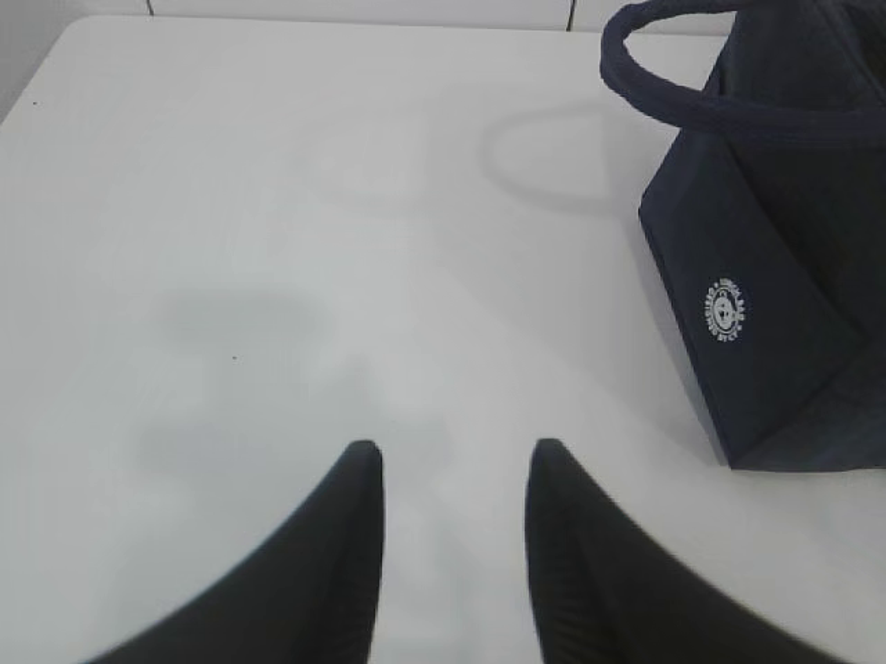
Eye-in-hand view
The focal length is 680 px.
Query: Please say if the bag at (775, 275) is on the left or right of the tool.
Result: right
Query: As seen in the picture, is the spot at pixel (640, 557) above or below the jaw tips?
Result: below
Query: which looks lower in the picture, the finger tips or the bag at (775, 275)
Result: the finger tips
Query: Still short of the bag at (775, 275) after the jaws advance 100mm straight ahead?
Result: yes
